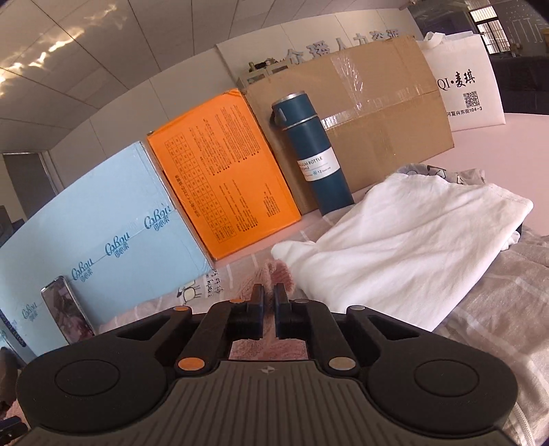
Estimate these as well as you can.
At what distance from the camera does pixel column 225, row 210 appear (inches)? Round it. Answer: 19 in
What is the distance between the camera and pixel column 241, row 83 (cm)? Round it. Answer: 341 cm
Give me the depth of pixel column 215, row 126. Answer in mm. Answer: 442 mm
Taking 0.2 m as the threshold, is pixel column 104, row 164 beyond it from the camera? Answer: yes
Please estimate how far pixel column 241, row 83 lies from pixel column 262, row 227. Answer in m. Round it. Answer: 3.65 m
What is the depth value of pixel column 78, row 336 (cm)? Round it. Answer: 35 cm
